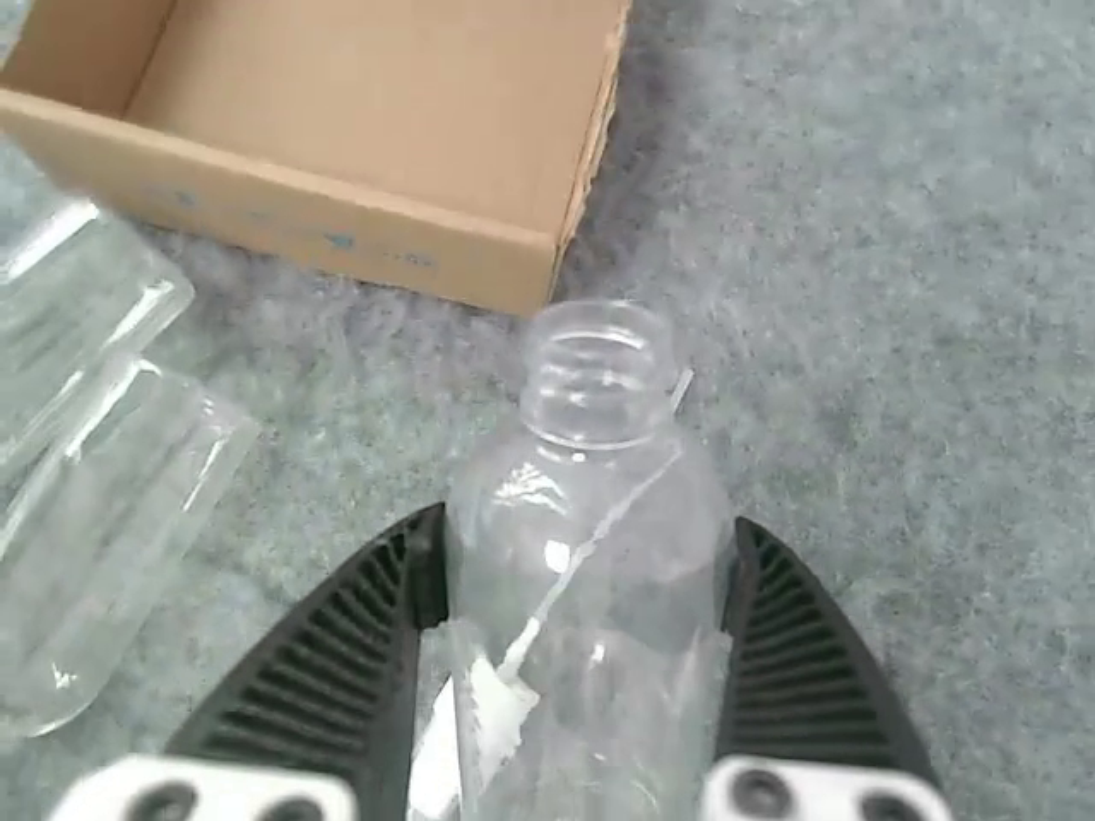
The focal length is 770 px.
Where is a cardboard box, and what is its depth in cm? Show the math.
Pixel: (344, 212)
Edge pixels: (35, 157), (599, 157)
Apparent size = 599 - 35 = 564 px
True size ≈ 16.0 cm
Distance from the camera = focal length × true size / apparent size = 770 × 16.0 / 564 = 21.8 cm
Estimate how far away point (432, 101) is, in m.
0.271
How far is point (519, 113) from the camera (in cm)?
27.1
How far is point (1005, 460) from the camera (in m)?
0.251
